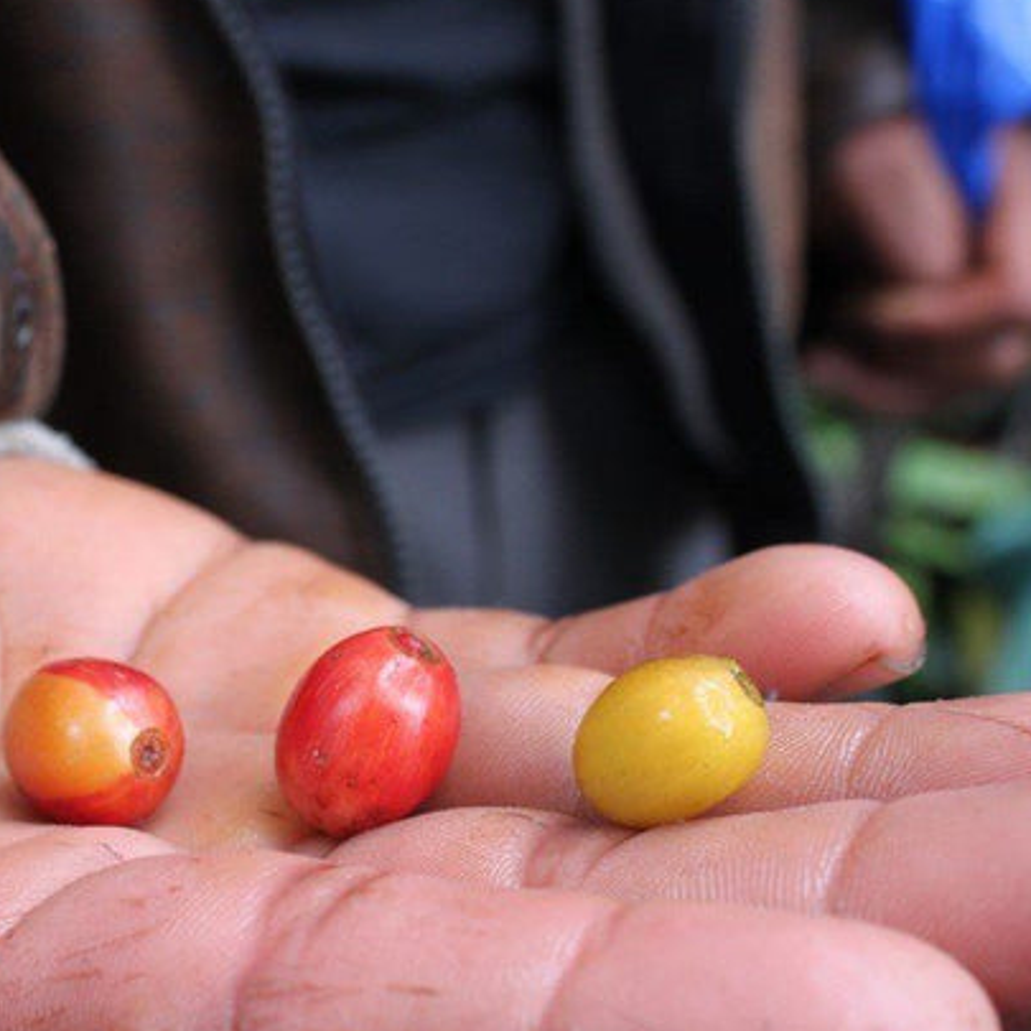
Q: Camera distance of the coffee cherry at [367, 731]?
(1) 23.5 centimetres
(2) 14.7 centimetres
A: 2
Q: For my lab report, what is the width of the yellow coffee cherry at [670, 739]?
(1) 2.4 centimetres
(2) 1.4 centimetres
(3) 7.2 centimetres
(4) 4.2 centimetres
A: 2
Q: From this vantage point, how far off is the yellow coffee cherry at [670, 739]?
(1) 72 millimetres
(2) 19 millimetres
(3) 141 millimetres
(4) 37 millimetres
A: 3
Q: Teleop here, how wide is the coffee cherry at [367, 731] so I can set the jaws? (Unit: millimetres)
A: 12 millimetres
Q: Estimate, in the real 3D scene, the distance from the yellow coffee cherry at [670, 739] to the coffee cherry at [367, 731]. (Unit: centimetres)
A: 2.1 centimetres
